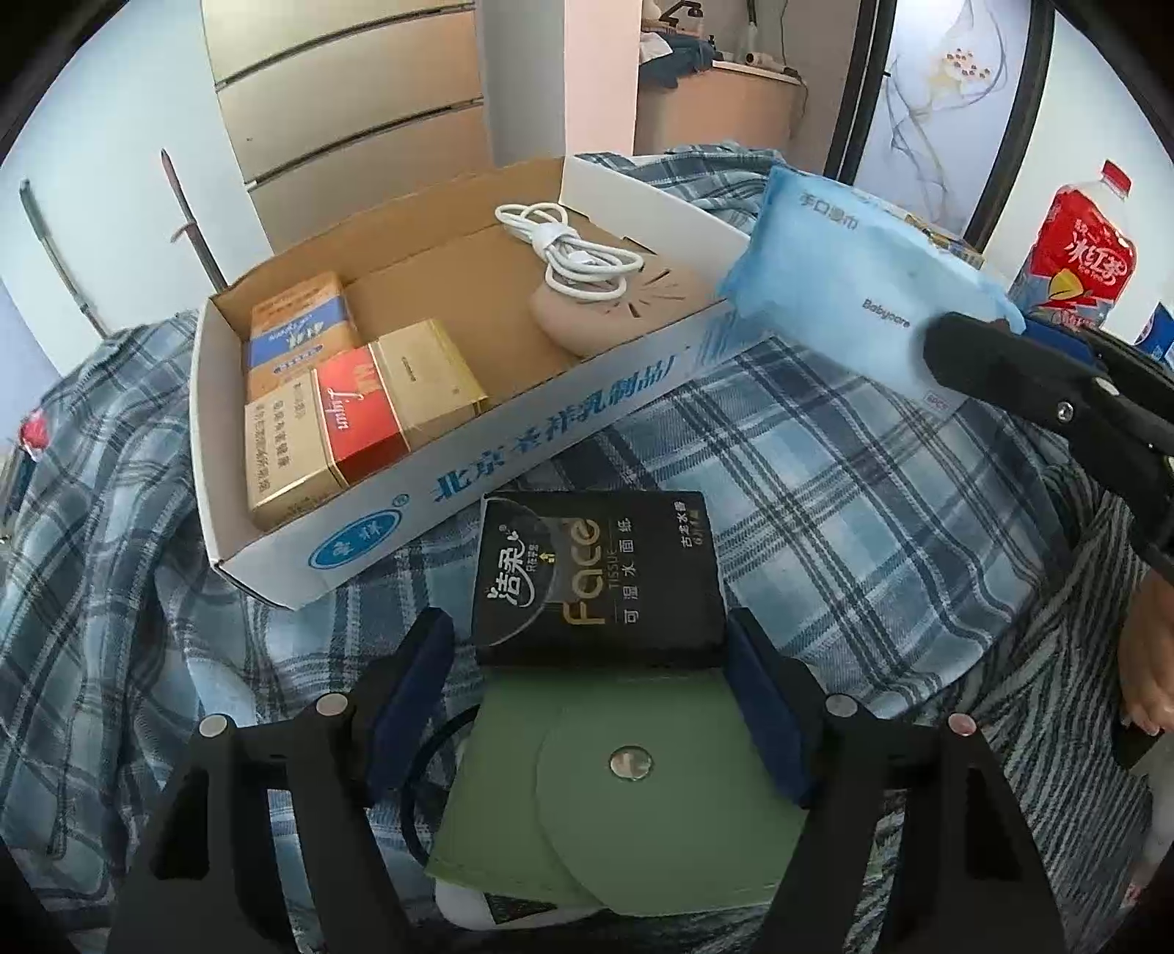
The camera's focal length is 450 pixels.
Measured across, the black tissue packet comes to 6.1 cm.
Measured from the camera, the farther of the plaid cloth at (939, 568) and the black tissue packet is the plaid cloth.
